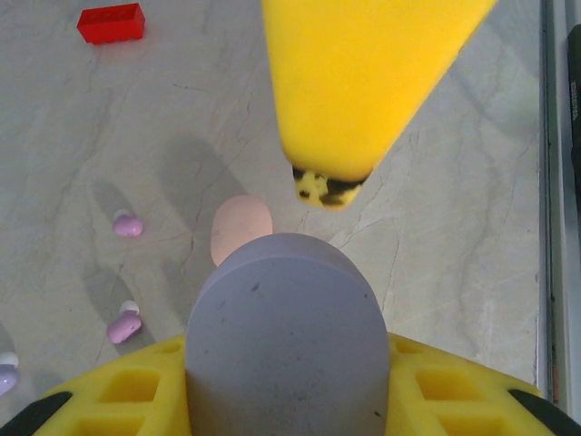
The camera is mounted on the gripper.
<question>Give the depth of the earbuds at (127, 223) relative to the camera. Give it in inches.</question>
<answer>10 in</answer>
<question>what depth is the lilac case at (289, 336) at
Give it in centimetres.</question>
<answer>6 cm</answer>
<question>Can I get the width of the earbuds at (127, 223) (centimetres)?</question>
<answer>2 cm</answer>
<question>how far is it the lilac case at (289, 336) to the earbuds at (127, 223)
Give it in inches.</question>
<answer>9 in</answer>
